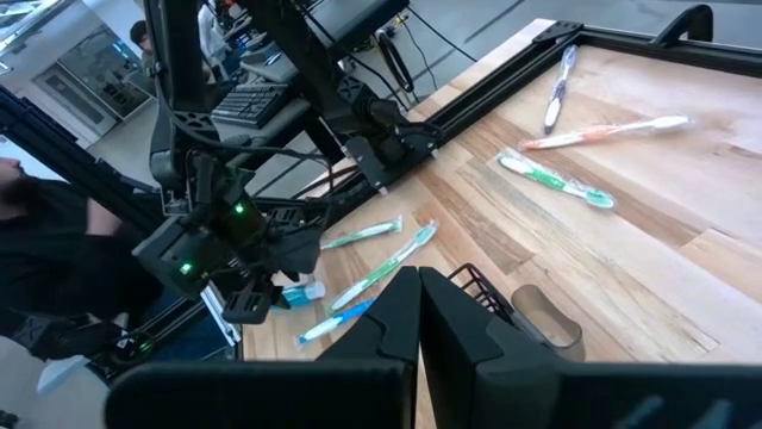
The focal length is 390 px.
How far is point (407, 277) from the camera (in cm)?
9.5
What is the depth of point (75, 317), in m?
0.635
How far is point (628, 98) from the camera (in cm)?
51.1
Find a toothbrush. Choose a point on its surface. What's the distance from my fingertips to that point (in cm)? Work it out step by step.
Where the fingertips would meet: pixel (419, 282), depth ≈ 10.9 cm
Toothbrush: pixel (424, 234), depth ≈ 53.1 cm
Forward = object depth - fingertip depth = 53.1 - 10.9 = 42.2 cm
Right of the fingertips ≈ 4.8 cm
Down from the fingertips ≈ 0.6 cm
Distance = sqrt(forward^2 + right^2 + down^2) = sqrt(42.2^2 + 4.8^2 + 0.6^2) = 42.5 cm
